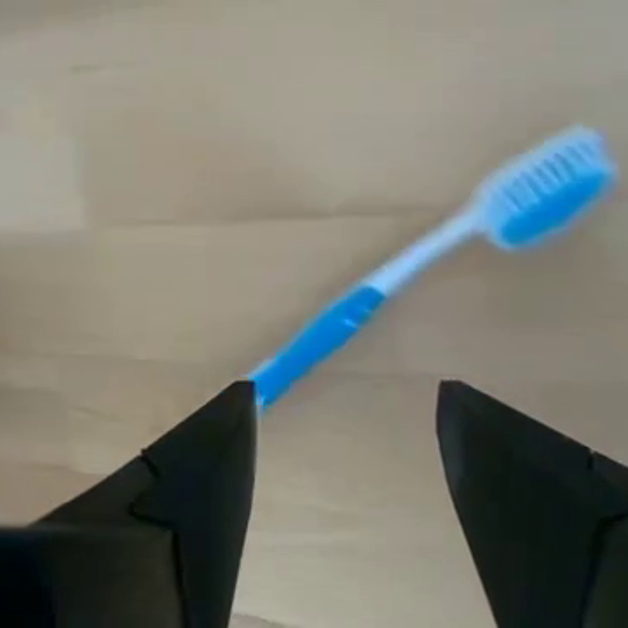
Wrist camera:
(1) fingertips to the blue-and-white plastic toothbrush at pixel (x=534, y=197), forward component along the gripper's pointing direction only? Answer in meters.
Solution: 0.03 m
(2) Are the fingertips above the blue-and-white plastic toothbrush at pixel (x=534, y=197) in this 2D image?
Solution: no
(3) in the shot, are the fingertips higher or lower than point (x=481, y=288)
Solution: lower
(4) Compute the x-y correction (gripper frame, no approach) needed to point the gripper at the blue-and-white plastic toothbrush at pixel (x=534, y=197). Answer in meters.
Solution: 0.04 m right, 0.03 m up
